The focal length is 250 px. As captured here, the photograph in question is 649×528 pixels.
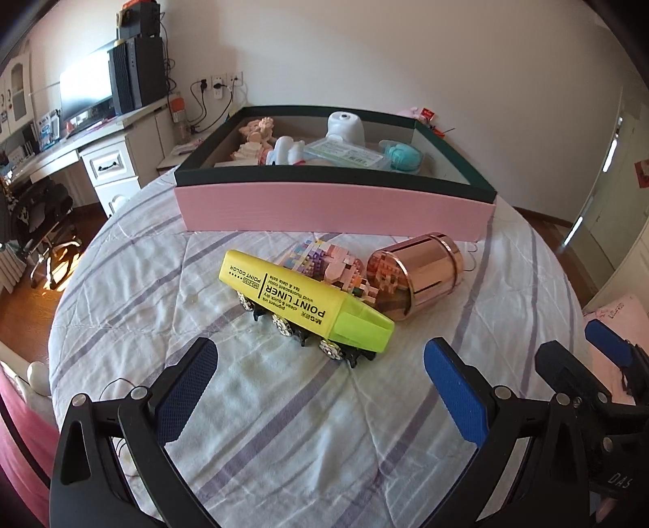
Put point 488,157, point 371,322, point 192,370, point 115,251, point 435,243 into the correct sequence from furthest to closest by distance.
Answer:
point 488,157
point 115,251
point 435,243
point 371,322
point 192,370

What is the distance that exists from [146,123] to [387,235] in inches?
45.16

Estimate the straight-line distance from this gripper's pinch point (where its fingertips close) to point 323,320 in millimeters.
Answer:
11

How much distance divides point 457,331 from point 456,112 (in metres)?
1.586

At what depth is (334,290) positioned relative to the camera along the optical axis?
0.128m

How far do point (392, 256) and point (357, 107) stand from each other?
134.1cm

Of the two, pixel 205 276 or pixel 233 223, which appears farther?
pixel 233 223

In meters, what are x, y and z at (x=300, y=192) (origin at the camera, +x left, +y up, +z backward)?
(0.013, 0.056, -0.181)

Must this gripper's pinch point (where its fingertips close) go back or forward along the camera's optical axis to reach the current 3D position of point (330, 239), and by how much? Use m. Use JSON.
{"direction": "forward", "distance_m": 0.074}

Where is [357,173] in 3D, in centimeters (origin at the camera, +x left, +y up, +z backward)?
(-2.8, 6.8, -17.1)

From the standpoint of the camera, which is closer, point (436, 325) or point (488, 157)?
point (436, 325)

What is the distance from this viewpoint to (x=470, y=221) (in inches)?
7.81

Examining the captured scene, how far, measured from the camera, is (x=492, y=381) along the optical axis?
0.398ft

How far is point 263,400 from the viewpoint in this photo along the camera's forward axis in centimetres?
11.5

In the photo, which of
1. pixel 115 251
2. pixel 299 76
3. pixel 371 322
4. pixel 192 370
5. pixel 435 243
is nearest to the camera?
pixel 192 370

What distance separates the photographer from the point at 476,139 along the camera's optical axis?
1.261 metres

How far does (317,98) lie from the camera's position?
110.6 centimetres

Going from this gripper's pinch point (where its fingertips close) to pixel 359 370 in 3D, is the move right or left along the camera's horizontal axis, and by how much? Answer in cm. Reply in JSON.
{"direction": "right", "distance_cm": 2.4}

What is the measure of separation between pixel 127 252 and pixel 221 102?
4.164 ft

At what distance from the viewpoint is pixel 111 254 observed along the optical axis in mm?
173

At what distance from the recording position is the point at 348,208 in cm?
19.2

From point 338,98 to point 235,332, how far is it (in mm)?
1361

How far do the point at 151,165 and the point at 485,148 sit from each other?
1993 mm

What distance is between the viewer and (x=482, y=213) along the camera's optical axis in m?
0.192

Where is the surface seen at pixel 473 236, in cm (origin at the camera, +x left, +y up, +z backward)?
(-15.4, 3.1, -21.2)

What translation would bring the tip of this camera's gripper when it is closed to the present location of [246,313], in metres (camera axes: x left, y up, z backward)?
(0.045, 0.005, -0.020)

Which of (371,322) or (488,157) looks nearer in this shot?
(371,322)
